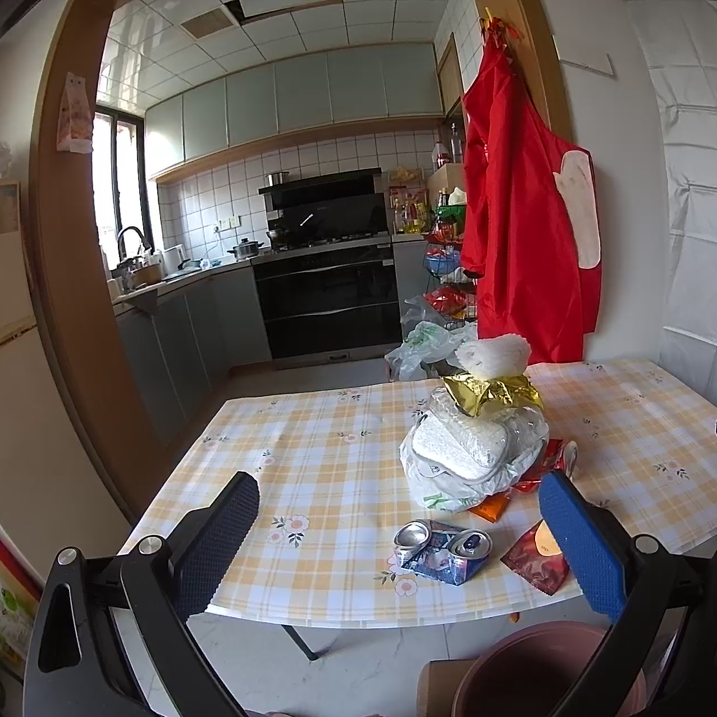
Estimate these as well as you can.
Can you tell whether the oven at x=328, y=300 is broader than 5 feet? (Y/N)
N
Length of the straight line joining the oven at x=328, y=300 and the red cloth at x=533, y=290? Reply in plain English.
They're about 5.3 feet apart.
